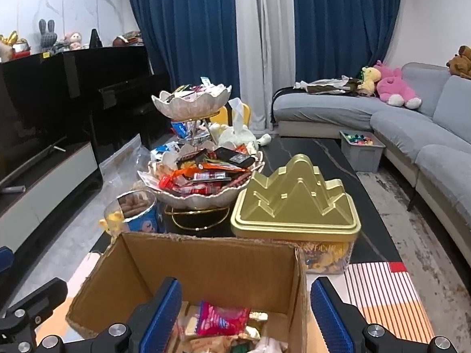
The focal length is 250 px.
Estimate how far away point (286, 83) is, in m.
2.30
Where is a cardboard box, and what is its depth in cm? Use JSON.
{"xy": [198, 283], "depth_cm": 32.9}
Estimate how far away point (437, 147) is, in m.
0.90
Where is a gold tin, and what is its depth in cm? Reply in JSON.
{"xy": [297, 199], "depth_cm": 36.1}
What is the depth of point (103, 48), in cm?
148.2
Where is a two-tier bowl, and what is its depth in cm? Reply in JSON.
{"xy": [202, 183], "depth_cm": 49.5}
